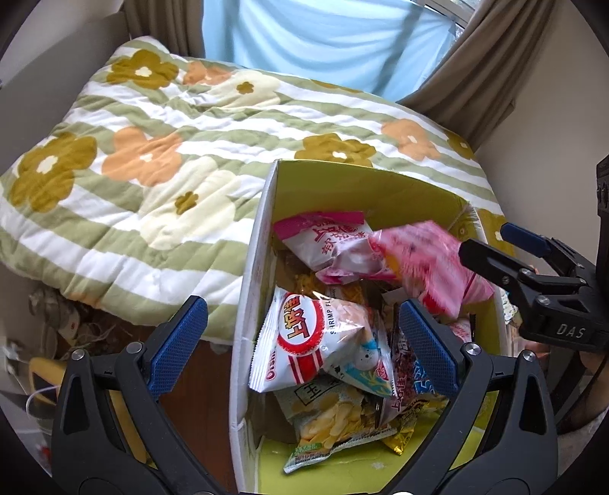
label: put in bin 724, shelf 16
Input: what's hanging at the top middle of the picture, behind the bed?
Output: a light blue curtain or cloth
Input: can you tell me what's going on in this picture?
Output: black grippers with blue pads are at an open box of packaged snacks, next to a bed with a flowery striped quilt.
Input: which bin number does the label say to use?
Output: bin 724
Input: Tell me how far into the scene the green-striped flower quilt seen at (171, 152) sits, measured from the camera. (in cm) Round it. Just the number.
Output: 62
